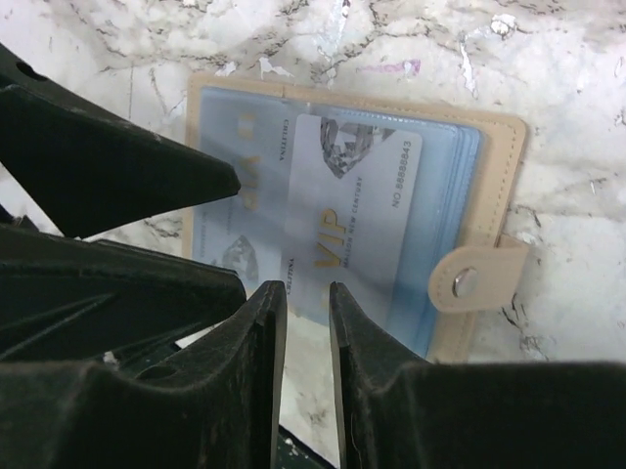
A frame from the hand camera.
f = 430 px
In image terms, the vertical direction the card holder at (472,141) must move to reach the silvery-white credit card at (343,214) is down.
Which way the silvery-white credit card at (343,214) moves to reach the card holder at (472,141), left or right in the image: right.
